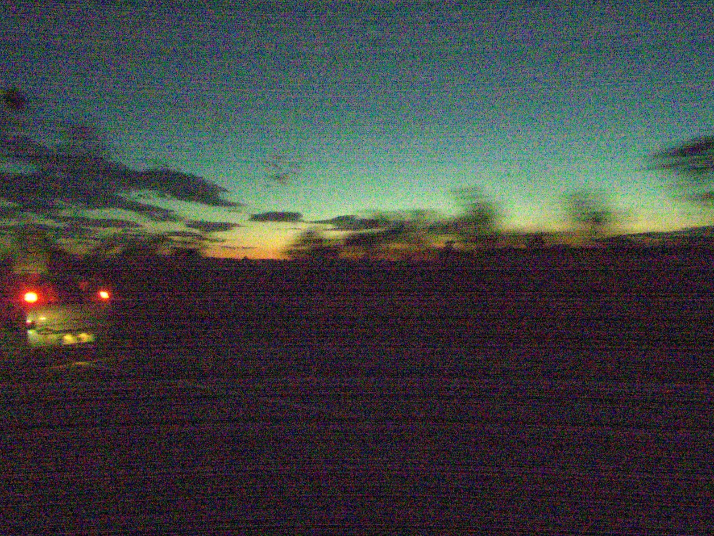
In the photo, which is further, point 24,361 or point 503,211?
point 503,211

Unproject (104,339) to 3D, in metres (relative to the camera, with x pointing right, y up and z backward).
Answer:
(-4.32, -1.17, -7.36)

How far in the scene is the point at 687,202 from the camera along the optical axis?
45.8 feet

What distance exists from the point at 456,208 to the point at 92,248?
28.1m

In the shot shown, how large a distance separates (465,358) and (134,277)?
27.0 m

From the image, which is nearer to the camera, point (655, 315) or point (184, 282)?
point (655, 315)

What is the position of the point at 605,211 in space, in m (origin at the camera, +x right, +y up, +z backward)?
(8.57, 1.86, -15.43)

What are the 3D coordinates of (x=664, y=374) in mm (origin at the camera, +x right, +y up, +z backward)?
(4987, -1658, -7219)

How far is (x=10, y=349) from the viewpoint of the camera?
7.54 m

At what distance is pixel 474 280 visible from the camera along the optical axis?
17016mm

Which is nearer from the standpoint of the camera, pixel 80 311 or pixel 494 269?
pixel 80 311

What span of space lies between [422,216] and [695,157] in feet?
29.9

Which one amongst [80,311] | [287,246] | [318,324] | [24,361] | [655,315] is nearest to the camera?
[80,311]

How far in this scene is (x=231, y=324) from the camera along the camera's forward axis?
48.5ft

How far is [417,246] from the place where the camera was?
18177 mm

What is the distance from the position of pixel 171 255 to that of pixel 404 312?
63.8ft

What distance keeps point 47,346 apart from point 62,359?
4.53 feet

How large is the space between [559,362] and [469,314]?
4.85m

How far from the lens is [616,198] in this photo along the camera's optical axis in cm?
1513

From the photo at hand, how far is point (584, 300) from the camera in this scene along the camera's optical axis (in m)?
14.7

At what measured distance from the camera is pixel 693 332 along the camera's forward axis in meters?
9.76

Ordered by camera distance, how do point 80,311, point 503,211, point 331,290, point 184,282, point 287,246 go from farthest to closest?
1. point 184,282
2. point 287,246
3. point 331,290
4. point 503,211
5. point 80,311

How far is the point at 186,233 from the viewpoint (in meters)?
27.0
